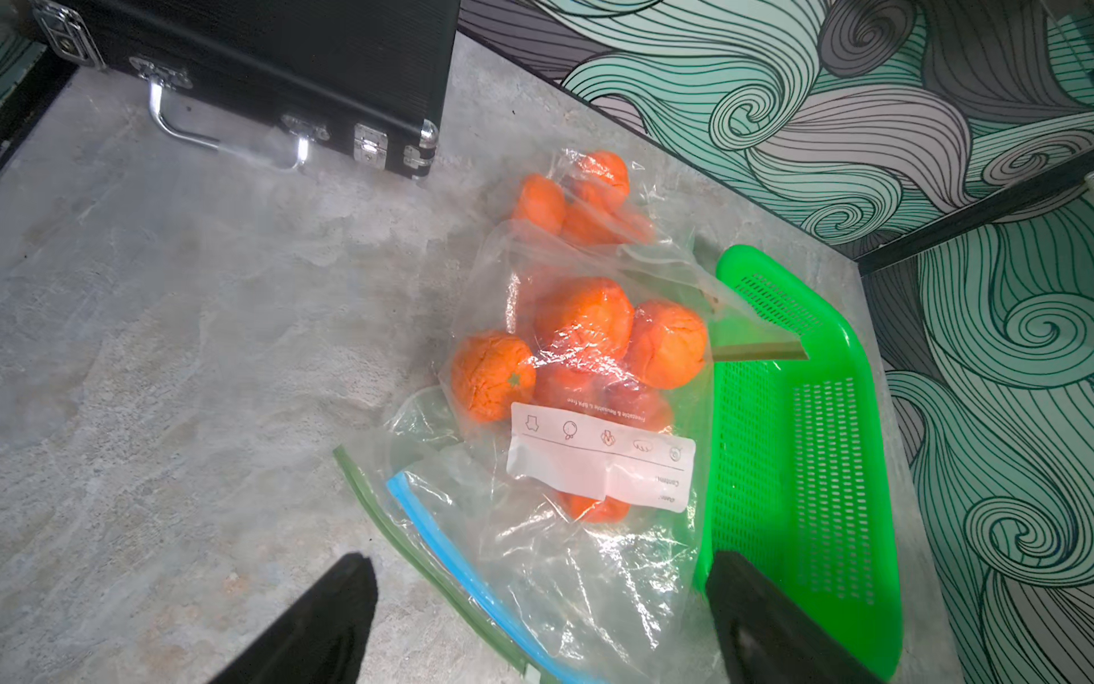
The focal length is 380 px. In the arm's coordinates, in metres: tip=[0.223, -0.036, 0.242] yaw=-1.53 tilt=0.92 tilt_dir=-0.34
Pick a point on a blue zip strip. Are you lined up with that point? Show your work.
Blue zip strip: at (442, 547)
Going straight down, the gripper lands at: (415, 527)
Offset right in the image ~ 0.018 m
Offset up in the image ~ -0.012 m
Image right, in the arm's axes = (cos(yaw), sin(yaw)) = (cos(-1.53), sin(-1.53)) = (0.041, -0.999)
Image up, in the arm's axes = (-sin(yaw), cos(yaw)) = (0.999, 0.041)
Move = offset right * image right + offset up * image up = 0.018 * (0.041, -0.999) + (-0.012) * (0.999, 0.041) = (-0.011, -0.018) m
Target = tip + move = (0.223, -0.036) + (-0.011, -0.018) = (0.212, -0.054) m
Length of the move = sqrt((-0.011)**2 + (-0.018)**2) = 0.021 m
Lined up (within 0.02 m)? 0.021 >= 0.02, so no
